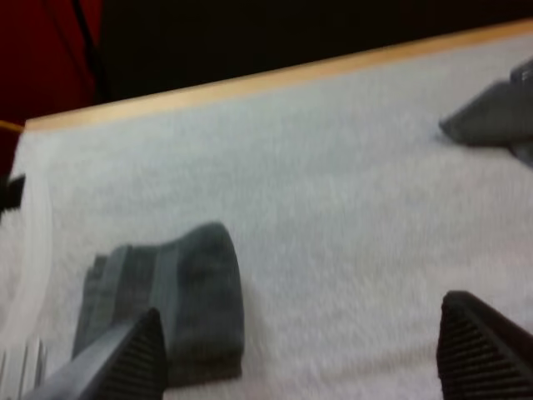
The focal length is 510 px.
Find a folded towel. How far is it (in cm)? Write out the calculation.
Position in the image: (167, 309)
Edge pixels: (79, 320), (241, 299)
Span in the image = sqrt((241 - 79)^2 + (320 - 299)^2) = 163 px
Real span: about 14.7 cm
Depth = focal length * real span / span in the image = 510 * 14.7 / 163 = 46.0 cm
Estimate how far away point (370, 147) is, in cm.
64.0
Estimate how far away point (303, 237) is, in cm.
53.9
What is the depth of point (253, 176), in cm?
62.2
